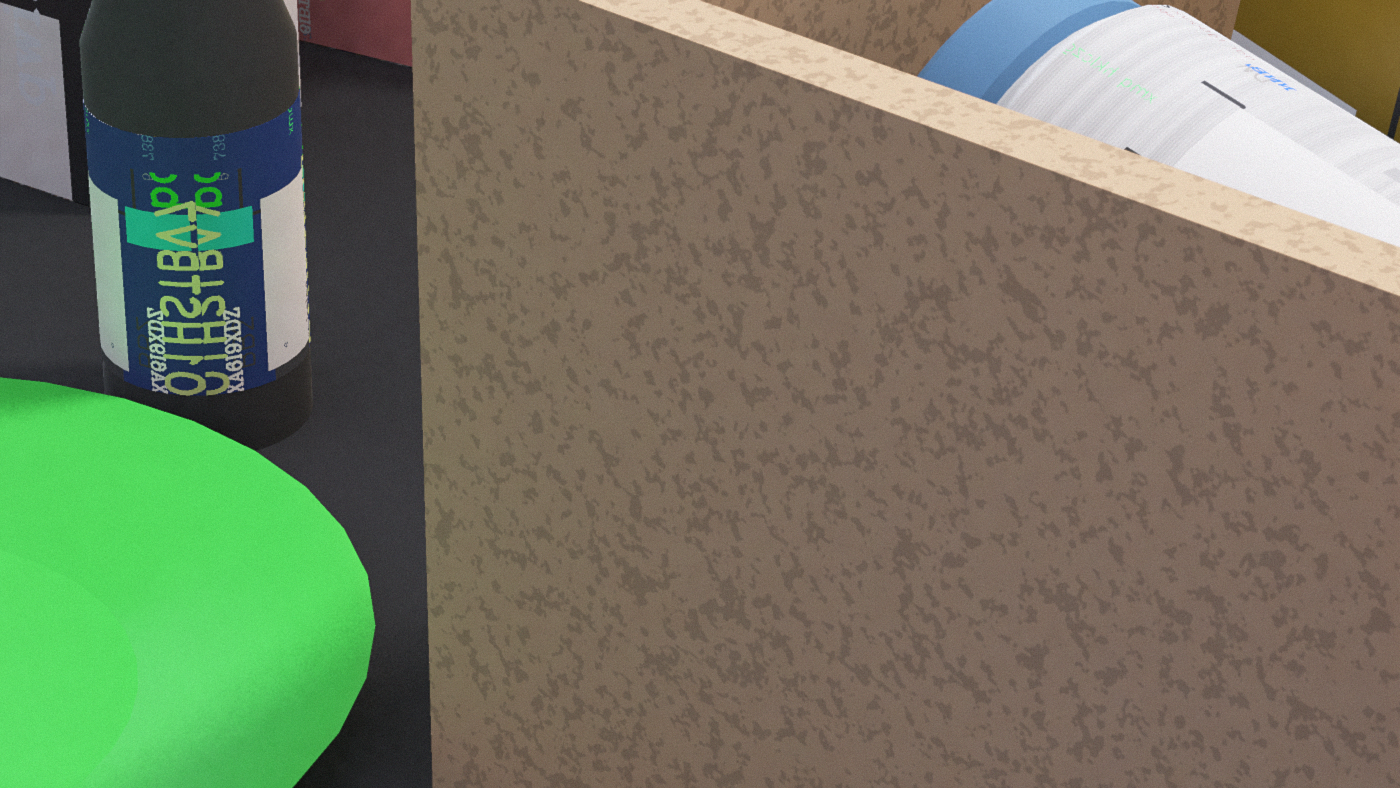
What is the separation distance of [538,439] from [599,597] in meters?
0.029

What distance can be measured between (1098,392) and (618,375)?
3.87 inches

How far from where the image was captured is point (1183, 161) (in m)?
0.651

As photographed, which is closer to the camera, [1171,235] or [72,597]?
[1171,235]

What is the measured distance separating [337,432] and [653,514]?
0.205 meters

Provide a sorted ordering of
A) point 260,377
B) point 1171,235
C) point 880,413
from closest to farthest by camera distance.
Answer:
point 1171,235 < point 880,413 < point 260,377

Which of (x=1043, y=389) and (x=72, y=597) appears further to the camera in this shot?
(x=72, y=597)

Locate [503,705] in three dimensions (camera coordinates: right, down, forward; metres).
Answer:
(-0.034, 0.054, 0.703)

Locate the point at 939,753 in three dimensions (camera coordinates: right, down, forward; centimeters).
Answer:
(3.8, 5.6, 63.3)

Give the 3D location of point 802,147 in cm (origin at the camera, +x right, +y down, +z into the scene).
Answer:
(1.5, -3.7, 60.5)

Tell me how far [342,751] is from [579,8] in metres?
0.180

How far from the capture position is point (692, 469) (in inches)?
25.50

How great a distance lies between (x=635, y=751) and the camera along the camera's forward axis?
0.683 meters

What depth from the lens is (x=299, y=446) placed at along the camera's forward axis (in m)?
0.846

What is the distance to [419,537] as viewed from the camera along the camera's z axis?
0.814m

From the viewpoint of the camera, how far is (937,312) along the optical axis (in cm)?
59.9

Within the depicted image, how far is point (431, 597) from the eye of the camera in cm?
70.5

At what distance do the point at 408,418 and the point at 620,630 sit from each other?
19.2 centimetres

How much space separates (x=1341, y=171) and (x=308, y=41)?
0.432 m

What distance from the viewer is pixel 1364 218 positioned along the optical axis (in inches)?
25.23

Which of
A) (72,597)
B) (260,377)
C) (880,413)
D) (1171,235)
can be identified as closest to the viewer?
(1171,235)

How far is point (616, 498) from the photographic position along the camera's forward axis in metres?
0.663

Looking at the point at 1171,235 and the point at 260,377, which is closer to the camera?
the point at 1171,235
